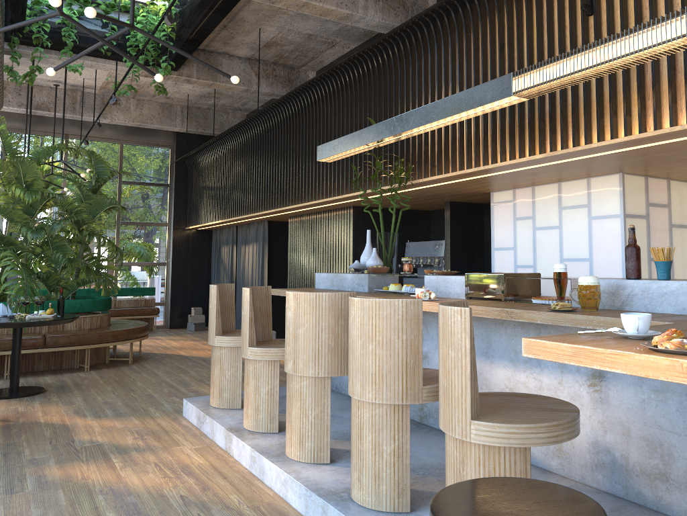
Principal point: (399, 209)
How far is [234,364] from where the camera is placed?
4.73 m

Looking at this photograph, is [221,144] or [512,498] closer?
[512,498]

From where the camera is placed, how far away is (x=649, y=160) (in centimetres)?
434

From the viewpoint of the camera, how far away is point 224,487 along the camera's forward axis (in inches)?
135

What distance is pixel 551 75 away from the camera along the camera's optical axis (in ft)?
11.3

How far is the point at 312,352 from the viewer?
343 centimetres

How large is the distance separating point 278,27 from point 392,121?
394 cm

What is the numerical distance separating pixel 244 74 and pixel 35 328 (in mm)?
4476

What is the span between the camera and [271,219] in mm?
9765

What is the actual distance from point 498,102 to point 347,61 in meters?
3.05

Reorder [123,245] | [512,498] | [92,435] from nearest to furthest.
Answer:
[512,498], [92,435], [123,245]

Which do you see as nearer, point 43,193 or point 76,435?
point 76,435

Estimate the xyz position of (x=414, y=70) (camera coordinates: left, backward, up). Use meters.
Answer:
(-0.13, -5.70, 1.33)

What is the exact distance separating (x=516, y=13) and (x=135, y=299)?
33.4 ft

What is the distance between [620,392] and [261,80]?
7.68 metres

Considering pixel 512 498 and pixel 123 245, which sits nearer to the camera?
pixel 512 498

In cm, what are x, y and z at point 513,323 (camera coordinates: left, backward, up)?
(-68, -357, -68)

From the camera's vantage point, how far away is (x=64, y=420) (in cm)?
494

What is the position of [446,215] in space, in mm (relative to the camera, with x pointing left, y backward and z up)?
(-548, -7077, -60)

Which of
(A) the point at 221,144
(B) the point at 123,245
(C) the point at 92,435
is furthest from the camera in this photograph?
(B) the point at 123,245

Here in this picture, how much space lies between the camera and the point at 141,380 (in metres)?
6.64

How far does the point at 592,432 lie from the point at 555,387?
30cm

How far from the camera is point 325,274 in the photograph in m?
5.67
